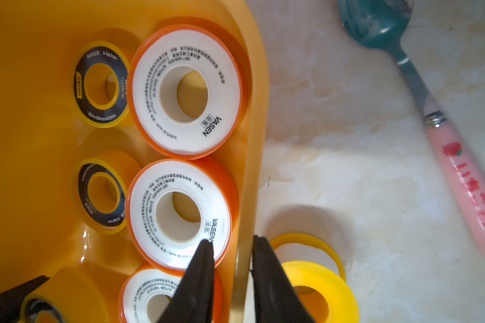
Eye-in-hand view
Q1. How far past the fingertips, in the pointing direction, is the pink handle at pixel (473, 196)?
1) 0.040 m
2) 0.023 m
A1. 2

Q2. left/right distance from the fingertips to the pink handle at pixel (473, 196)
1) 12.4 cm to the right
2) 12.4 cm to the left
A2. 1

